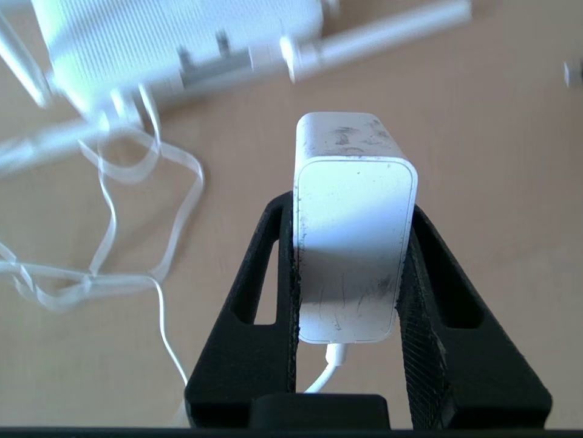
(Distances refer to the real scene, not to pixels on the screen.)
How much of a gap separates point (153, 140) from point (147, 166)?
0.071ft

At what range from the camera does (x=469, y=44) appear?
0.36 metres

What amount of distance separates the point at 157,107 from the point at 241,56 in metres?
0.08

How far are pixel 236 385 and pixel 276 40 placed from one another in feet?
1.04

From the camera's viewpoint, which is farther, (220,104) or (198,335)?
(220,104)

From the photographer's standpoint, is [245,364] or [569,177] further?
[569,177]

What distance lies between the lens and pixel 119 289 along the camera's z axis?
0.919 ft

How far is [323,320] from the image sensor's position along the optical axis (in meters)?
0.11

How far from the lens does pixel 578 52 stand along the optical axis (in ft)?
1.19

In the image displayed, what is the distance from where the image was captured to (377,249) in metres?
0.10

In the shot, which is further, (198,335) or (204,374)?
(198,335)

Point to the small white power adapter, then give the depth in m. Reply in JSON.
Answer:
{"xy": [351, 243], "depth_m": 0.100}

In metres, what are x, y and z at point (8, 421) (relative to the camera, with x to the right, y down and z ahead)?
(-0.177, 0.127, 0.248)

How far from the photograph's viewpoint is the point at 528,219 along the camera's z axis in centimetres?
29.8

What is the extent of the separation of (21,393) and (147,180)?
0.17 metres

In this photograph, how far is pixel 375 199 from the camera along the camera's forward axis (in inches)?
3.70

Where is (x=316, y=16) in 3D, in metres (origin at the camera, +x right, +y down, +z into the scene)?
(0.021, -0.173, 0.334)

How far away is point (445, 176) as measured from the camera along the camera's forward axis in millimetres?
312
